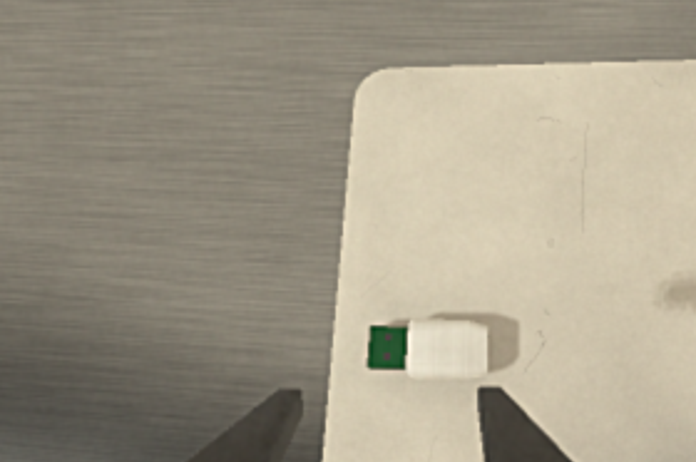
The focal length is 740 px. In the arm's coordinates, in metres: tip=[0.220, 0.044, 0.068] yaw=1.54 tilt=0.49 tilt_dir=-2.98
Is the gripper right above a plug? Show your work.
Plug: pixel (431, 348)
Spot straight below the gripper: (439, 425)
Gap right in the picture ≈ -0.002 m
Gap up in the picture ≈ 0.020 m
Picture right, in the arm's axes = (cos(yaw), sin(yaw)) = (cos(1.54), sin(1.54)) = (0.031, 1.000)
Picture up, in the arm's axes = (-sin(yaw), cos(yaw)) = (-1.000, 0.031)
Move = gap right × picture right + gap up × picture up = -0.002 × (0.031, 1.000) + 0.020 × (-1.000, 0.031) = (-0.020, -0.001) m
Goal = tip + move = (0.220, 0.044) + (-0.020, -0.001) = (0.200, 0.043) m
Length of the move = √((-0.020)² + (-0.001)²) = 0.02002 m
Lined up (within 0.02 m)? 0.02002 ≥ 0.02, so no
